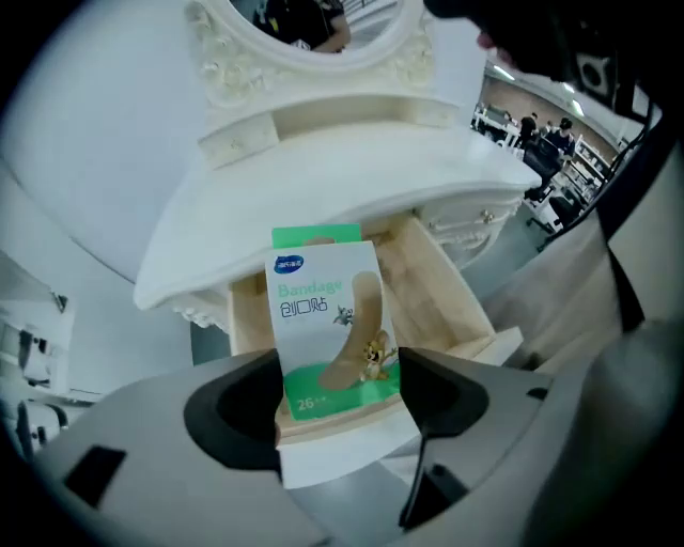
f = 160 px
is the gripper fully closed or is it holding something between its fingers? it's partly open, with a box between its fingers.
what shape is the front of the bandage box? a rectangle
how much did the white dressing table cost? can't tell from the photo
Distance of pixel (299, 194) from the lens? 0.204 m
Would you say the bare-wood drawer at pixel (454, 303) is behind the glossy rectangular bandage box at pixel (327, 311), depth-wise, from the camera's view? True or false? True
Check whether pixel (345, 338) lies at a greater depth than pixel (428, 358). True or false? True
